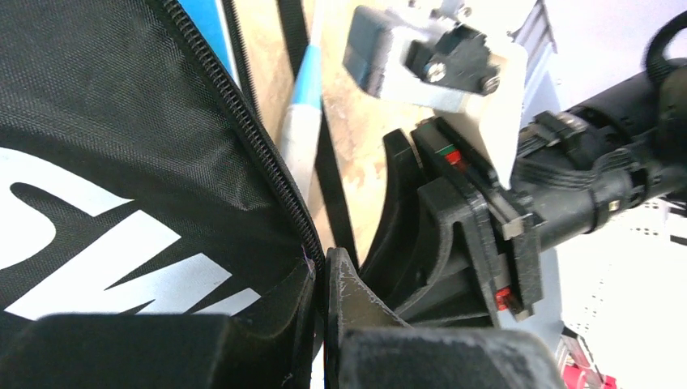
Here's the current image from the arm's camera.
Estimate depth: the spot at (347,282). 103 millimeters
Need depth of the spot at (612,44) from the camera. 510 millimeters
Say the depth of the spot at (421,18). 102 millimeters
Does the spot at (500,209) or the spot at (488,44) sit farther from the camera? the spot at (500,209)
